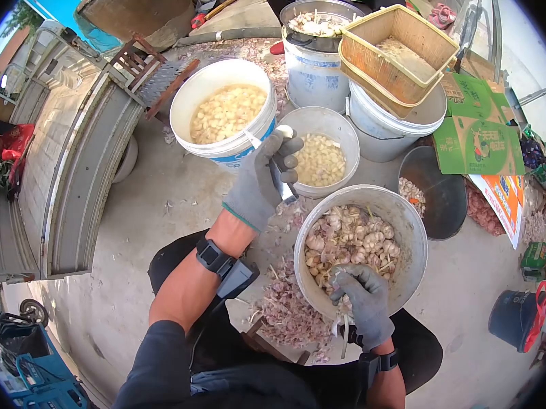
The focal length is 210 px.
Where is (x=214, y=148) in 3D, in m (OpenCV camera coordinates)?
(-0.145, -0.140, 0.500)

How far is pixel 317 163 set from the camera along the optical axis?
2.385ft

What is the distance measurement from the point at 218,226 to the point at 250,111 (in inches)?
18.04

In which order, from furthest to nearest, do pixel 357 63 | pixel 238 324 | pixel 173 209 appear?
pixel 173 209 > pixel 238 324 > pixel 357 63

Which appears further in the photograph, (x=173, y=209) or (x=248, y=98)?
(x=173, y=209)

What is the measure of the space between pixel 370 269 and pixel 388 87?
1.274 feet

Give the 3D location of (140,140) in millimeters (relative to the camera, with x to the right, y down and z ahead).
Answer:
(-757, -369, 983)

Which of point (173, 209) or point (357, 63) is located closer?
point (357, 63)

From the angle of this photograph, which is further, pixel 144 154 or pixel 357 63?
pixel 144 154

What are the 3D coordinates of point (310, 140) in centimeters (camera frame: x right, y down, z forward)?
(14.0, -23.5, 73.5)

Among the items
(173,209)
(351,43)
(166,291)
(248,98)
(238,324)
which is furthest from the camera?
(173,209)

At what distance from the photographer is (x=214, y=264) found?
28.2 cm

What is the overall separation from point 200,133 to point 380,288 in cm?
63.3

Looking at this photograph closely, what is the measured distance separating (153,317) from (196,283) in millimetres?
101

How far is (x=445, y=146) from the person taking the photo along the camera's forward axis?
441mm

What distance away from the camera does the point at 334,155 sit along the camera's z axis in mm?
720

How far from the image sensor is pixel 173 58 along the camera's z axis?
3.470 feet

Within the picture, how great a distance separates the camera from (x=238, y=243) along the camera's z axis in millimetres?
294

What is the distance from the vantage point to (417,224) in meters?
0.40

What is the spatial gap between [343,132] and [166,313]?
660 millimetres

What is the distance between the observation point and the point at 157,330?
8.88 inches

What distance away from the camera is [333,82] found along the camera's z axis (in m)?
0.60

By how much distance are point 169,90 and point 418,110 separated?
981mm
